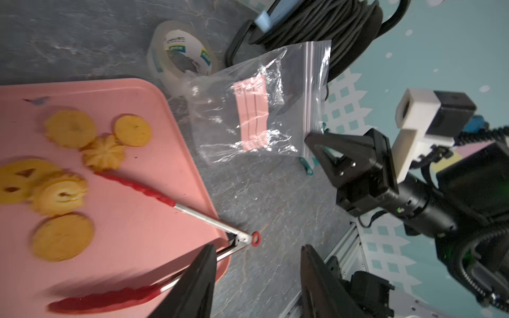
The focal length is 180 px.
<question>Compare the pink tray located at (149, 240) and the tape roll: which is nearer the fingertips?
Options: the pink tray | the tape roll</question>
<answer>the pink tray</answer>
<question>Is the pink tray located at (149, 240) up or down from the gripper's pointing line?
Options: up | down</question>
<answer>down</answer>
